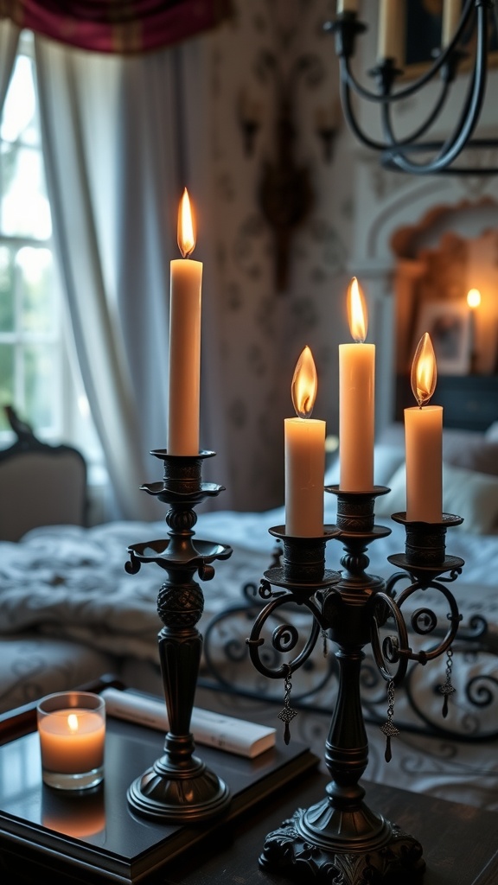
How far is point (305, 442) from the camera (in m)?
0.845
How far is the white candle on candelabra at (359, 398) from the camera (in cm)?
89.8
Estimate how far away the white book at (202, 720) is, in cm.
132.7
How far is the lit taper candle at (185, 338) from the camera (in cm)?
100.1
